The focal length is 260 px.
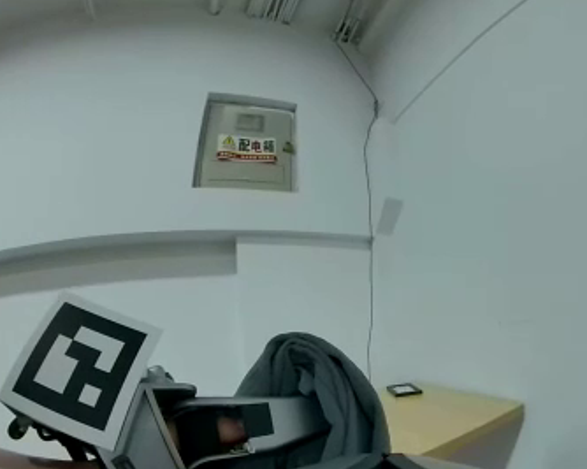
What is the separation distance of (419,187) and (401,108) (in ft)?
1.536

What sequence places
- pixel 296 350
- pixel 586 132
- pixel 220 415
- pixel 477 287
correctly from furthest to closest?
pixel 477 287
pixel 586 132
pixel 296 350
pixel 220 415

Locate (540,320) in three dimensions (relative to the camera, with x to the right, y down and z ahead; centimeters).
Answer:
(64.4, 19.4, 47.5)

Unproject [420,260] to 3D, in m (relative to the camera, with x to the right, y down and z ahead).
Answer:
(0.518, 0.091, 1.022)

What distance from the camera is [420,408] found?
0.605m

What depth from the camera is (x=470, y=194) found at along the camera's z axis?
801 mm

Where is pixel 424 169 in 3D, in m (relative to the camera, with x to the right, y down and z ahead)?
(0.526, -0.302, 1.062)

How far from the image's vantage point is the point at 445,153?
943 mm

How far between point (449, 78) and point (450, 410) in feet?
4.113

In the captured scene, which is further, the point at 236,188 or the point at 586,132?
the point at 236,188

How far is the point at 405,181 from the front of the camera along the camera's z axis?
3.893ft

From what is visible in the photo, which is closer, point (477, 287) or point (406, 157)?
point (477, 287)

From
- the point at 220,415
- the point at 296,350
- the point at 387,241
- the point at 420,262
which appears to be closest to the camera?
the point at 220,415

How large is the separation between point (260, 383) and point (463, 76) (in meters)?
1.207

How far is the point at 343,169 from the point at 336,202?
0.630ft

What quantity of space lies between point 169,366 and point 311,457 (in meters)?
1.112

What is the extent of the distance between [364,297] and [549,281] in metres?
0.818

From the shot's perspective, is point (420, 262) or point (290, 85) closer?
point (420, 262)

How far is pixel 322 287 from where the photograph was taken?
117.4 cm

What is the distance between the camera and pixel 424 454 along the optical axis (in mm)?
349

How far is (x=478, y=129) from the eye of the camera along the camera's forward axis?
788mm

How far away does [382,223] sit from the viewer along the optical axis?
1.247 metres

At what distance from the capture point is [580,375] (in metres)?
0.324
